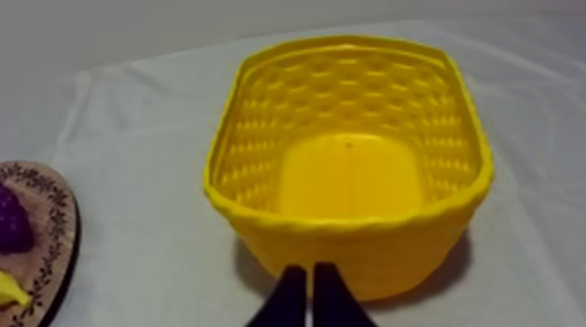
Give me the depth of the spot at column 230, row 100.
1: 32.9 cm
2: 51.7 cm
Answer:
1
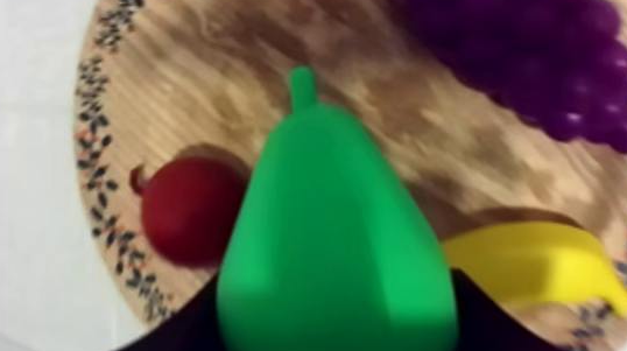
Give me the depth of the round wooden board at column 185, row 57.
1: 42.6 cm
2: 19.6 cm
Answer:
2
